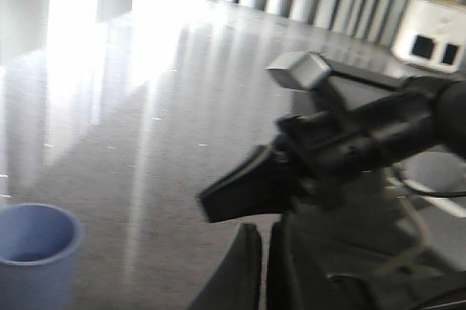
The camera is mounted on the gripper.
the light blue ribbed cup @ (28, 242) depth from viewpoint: 0.442 metres
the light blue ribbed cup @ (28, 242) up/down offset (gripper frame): down by 0.187 metres
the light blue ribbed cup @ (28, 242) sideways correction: left by 0.218 metres
